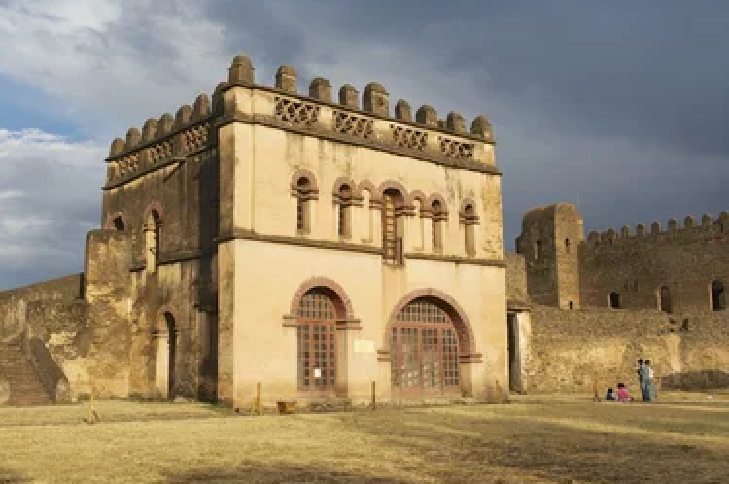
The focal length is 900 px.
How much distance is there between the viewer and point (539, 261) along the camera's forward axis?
184 feet

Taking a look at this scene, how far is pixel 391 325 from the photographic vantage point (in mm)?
24509

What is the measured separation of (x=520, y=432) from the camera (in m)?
15.7

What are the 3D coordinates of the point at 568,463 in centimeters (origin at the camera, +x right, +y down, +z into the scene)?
(257, 280, 1164)

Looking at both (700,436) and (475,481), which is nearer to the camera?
(475,481)

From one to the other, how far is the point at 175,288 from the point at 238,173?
14.1 ft

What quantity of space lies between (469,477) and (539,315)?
952 inches

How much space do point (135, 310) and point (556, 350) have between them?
16.1 meters

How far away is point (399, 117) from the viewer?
1018 inches

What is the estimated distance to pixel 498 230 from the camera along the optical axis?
90.7ft

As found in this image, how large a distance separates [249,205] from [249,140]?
159 cm

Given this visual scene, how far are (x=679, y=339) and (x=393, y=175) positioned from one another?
18494 mm

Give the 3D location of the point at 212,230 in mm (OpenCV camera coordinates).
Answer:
(-3897, -299, 22842)

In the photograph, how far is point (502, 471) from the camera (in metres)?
10.8

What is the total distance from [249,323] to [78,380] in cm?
599

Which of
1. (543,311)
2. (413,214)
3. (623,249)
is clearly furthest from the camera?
(623,249)

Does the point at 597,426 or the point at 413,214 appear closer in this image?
the point at 597,426

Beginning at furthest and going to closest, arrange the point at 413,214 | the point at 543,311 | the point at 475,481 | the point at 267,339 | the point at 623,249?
1. the point at 623,249
2. the point at 543,311
3. the point at 413,214
4. the point at 267,339
5. the point at 475,481

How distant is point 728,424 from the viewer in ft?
57.4

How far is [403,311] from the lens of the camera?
25176mm

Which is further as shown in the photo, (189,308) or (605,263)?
(605,263)

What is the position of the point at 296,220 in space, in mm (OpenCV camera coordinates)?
(-1735, -545, 22713)

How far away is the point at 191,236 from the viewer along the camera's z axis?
23.7 metres
